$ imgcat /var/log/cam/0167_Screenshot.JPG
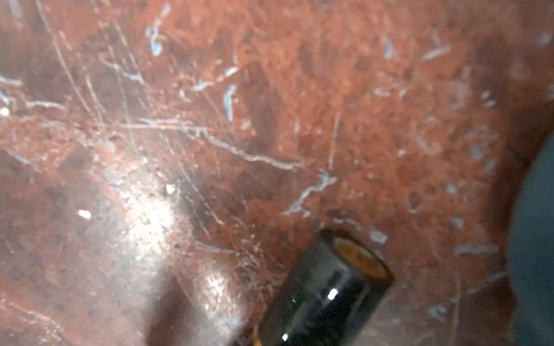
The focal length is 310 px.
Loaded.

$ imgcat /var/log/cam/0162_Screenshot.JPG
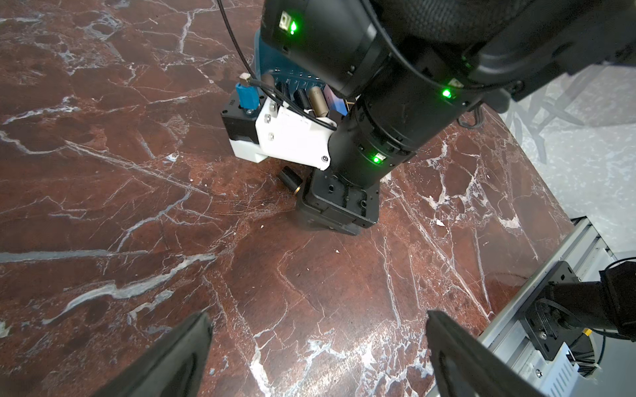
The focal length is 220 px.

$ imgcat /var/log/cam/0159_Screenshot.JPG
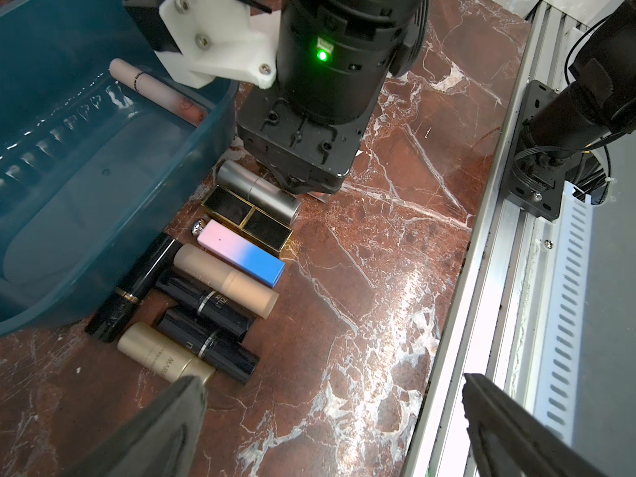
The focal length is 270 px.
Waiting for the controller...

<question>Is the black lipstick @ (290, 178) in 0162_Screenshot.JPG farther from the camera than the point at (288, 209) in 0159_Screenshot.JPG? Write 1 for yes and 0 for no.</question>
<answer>1</answer>
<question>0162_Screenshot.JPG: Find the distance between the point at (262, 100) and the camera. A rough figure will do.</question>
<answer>7 in.</answer>
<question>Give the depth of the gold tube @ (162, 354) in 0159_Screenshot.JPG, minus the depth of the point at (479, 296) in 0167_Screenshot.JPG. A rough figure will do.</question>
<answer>4 in.</answer>
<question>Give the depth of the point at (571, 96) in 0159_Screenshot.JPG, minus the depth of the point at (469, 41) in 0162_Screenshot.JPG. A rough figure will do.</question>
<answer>7 in.</answer>
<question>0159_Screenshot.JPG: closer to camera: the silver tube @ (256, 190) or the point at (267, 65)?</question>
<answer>The point at (267, 65).</answer>
